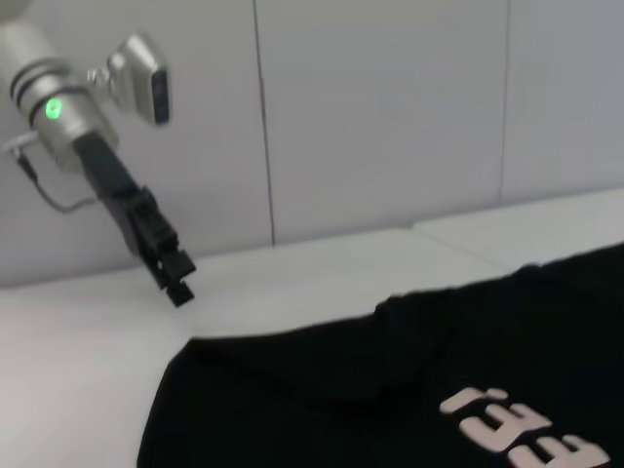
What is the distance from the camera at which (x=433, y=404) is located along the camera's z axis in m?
0.417

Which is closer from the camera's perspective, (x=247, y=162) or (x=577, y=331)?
(x=577, y=331)

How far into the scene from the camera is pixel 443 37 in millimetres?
852

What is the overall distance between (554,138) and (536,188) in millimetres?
85

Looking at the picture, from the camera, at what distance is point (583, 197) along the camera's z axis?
1.004 metres

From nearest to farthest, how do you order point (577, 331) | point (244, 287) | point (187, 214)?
point (577, 331), point (244, 287), point (187, 214)

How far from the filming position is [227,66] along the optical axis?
0.756 m

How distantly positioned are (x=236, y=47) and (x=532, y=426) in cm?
57.0

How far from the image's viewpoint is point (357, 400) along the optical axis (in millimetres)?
424

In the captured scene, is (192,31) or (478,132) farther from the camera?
(478,132)

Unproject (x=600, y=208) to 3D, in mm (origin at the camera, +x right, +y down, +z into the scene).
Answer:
(441, -43, 933)

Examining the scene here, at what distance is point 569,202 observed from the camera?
97.9 cm

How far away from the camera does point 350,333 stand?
525 mm

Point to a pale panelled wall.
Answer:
[390,117]

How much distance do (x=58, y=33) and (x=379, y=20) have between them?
40.7 cm

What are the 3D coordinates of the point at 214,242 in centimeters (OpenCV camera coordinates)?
(-14.2, 0.9, 81.2)

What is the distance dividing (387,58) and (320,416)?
57.4 centimetres

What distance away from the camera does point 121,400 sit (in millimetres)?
452
